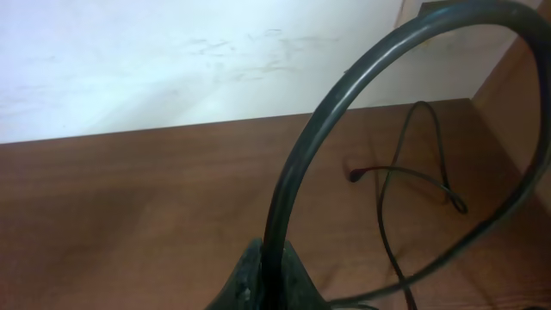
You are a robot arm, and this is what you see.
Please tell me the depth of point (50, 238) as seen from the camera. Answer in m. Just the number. 0.497
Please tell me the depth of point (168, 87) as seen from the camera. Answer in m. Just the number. 0.547
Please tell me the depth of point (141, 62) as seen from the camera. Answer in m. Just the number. 0.497
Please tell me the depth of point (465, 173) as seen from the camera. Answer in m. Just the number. 0.537
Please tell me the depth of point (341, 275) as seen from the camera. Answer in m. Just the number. 0.441
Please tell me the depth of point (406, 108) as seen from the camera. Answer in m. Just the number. 0.639
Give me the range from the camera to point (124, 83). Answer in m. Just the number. 0.531
